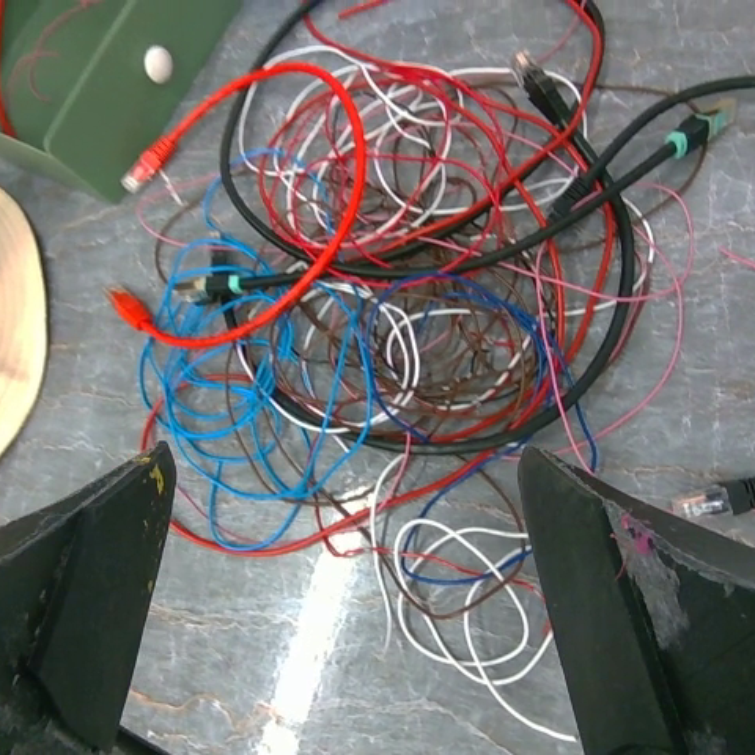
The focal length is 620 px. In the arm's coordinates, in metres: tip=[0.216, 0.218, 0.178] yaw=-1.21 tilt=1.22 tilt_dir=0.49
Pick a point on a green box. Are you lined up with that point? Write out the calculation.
Green box: pixel (93, 110)
Going straight down, the gripper lands at: (454, 525)
Offset right in the image ≈ -0.200 m
Offset up in the image ≈ 0.253 m
Image right, in the arm's axes = (cos(yaw), sin(yaw)) = (cos(-1.21), sin(-1.21)) = (0.353, -0.936)
Image up, in the arm's axes = (-sin(yaw), cos(yaw)) = (0.936, 0.353)
Move = offset right × image right + offset up × image up = -0.200 × (0.353, -0.936) + 0.253 × (0.936, 0.353) = (0.166, 0.277) m
Goal = tip + move = (0.216, 0.218) + (0.166, 0.277) = (0.382, 0.495) m
Distance to move = √(0.166² + 0.277²) = 0.323 m
Lined up (within 0.02 m)? 0.323 ≥ 0.02, so no
